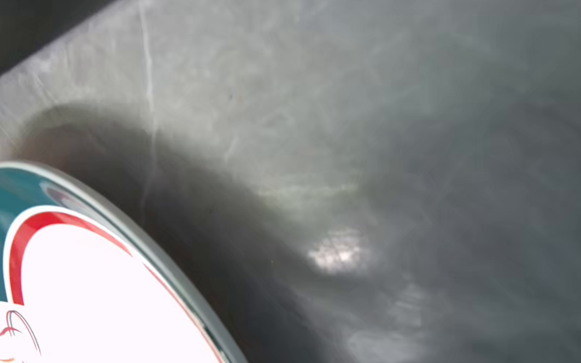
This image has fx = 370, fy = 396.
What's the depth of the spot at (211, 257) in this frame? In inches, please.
4.4 in

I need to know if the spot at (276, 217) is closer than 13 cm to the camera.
Yes

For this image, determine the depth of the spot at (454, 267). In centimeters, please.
8.0 cm

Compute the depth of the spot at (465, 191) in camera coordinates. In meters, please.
0.076 m

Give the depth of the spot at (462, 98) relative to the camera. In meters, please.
0.072 m

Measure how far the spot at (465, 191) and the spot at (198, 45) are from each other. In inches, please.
2.6 in

